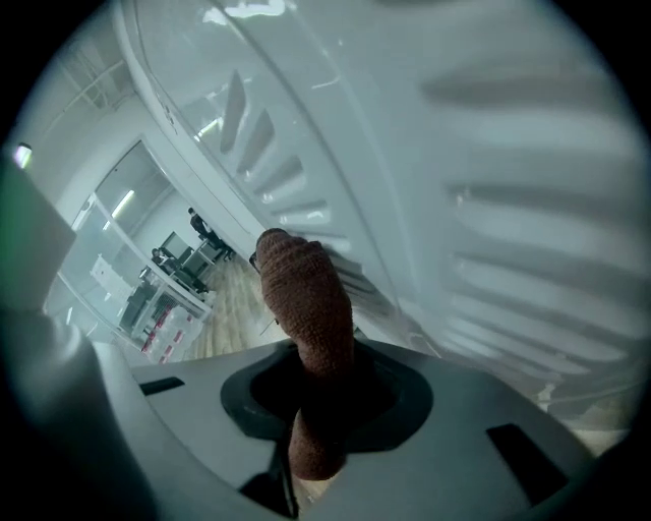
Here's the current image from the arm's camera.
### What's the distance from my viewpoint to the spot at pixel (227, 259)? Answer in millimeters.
around 3272 millimeters

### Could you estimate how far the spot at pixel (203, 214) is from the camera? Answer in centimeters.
around 151.5 centimeters

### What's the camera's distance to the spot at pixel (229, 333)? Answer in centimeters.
around 115.7 centimeters

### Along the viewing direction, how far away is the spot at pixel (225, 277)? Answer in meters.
around 2.384 meters

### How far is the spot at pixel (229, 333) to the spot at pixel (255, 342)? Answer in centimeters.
around 46.5 centimeters

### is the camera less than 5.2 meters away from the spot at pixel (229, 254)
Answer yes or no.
yes

